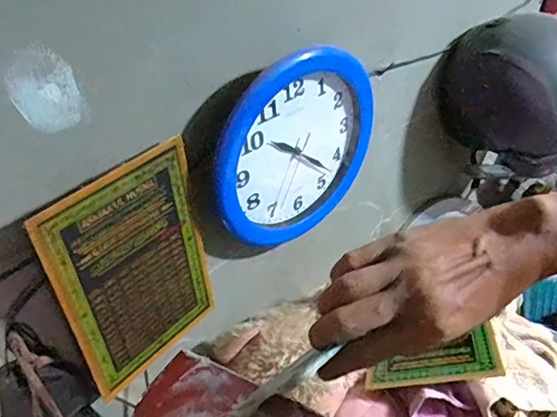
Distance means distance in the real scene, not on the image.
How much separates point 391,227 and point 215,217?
17.17 inches

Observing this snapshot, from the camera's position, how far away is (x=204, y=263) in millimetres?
718

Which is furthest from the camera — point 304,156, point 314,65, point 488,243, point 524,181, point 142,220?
point 524,181

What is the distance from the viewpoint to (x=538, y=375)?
0.80 m

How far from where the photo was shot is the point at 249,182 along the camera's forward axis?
2.293 ft

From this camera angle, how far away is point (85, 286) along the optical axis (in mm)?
571

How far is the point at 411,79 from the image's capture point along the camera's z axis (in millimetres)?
887

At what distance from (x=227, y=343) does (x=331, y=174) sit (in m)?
0.30

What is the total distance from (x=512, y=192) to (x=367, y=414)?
0.62 metres

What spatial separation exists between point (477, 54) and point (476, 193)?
0.33 m

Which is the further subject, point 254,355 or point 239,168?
point 254,355

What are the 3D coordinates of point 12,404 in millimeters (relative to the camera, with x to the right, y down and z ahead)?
(-311, 229, 603)

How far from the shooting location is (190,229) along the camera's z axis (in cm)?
67.2

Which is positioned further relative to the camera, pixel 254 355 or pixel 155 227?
pixel 254 355

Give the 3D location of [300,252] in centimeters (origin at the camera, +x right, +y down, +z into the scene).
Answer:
(3.7, 7.6, 88.2)

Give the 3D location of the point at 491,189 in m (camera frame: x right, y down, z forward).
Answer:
(0.466, -0.043, 1.129)

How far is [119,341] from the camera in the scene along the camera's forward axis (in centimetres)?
63.4

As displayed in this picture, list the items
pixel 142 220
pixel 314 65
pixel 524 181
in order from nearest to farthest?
pixel 142 220 → pixel 314 65 → pixel 524 181

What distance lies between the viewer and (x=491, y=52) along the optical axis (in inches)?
36.39

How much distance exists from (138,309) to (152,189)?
0.15 metres

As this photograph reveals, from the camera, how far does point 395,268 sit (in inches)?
11.10

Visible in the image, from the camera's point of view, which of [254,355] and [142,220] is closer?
[142,220]

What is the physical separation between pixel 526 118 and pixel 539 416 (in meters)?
0.59
